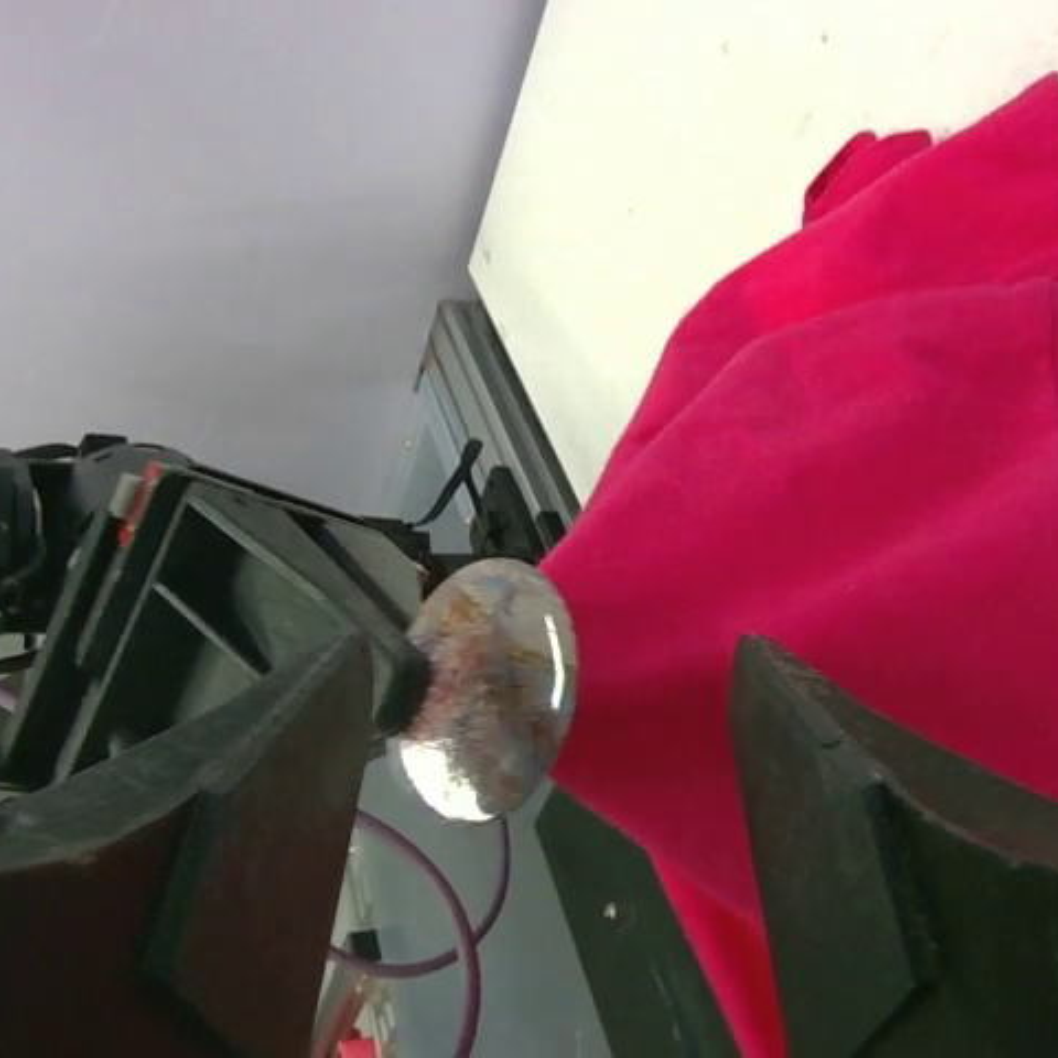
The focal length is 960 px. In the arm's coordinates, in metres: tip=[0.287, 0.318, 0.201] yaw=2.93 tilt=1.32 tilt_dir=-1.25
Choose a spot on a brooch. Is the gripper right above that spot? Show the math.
Brooch: at (490, 691)
Where the gripper would land: (559, 644)
Gap right in the picture ≈ -0.009 m
Gap up in the picture ≈ -0.007 m
Picture right, in the arm's axes = (cos(yaw), sin(yaw)) = (cos(2.93), sin(2.93)) = (-0.978, 0.210)
Picture up, in the arm's axes = (-sin(yaw), cos(yaw)) = (-0.210, -0.978)
Move = gap right × picture right + gap up × picture up = -0.009 × (-0.978, 0.210) + (-0.007) × (-0.210, -0.978) = (0.010, 0.005) m
New position = tip + move = (0.287, 0.318) + (0.010, 0.005) = (0.297, 0.323) m
Distance to move = √(0.010² + 0.005²) = 0.011 m
Lined up (within 0.02 m)? 0.011 < 0.02, so yes
